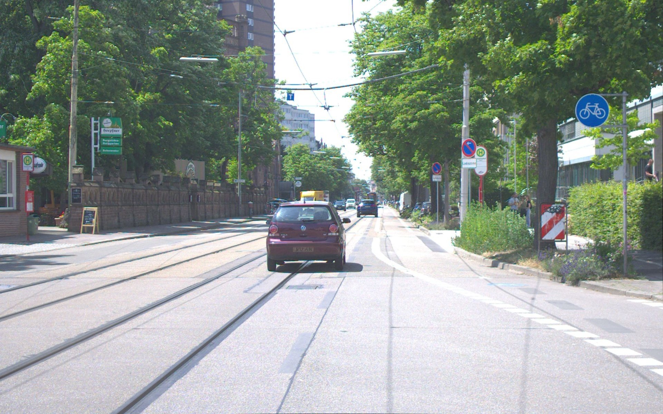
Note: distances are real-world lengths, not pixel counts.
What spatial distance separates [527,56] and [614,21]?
2.02 meters

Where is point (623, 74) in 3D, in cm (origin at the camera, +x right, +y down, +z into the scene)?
(519, -226, 2083)

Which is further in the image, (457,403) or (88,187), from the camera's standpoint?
(88,187)

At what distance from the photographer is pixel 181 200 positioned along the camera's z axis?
71883 mm

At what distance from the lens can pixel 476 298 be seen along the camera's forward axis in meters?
18.2

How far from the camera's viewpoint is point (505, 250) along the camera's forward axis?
31.3m

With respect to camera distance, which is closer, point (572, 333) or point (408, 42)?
point (572, 333)

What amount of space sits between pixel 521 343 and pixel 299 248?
455 inches

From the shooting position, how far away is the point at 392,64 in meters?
63.5

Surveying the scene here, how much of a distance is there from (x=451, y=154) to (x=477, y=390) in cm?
5292

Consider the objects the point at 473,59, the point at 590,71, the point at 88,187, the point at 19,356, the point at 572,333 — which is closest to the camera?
the point at 19,356

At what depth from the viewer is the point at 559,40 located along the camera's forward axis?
21965 mm

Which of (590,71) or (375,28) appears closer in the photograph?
(590,71)

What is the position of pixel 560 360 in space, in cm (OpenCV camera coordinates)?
(216, 146, 1104)

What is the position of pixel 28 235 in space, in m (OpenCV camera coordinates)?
(-11.57, 1.26, 45.53)

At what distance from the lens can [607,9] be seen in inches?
787

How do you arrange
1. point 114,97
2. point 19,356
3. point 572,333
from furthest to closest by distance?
point 114,97, point 572,333, point 19,356

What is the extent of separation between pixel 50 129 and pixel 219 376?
5022cm

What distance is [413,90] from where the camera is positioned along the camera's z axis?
60.3 meters

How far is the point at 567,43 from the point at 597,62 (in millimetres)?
721

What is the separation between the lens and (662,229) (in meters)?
31.6

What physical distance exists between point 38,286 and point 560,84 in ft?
33.5

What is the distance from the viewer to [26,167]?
4581 cm
